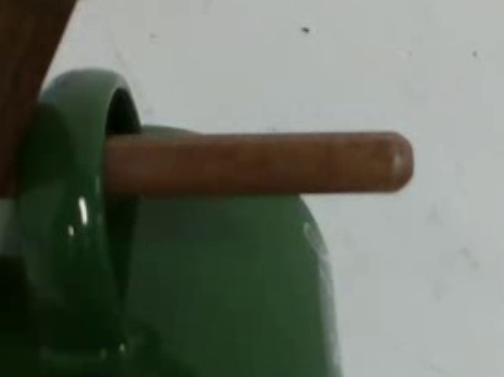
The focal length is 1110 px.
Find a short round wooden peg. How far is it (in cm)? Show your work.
Position in the image: (260, 164)
Endpoints: (105, 164), (412, 164)
Span in pixels = 412 - 105 = 307 px
Physical span ~ 4.4 cm
Depth = focal length * physical span / span in pixels = 1110 * 4.4 / 307 = 15.9 cm
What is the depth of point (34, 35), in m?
0.146
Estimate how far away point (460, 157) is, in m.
0.439
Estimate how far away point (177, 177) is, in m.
0.161
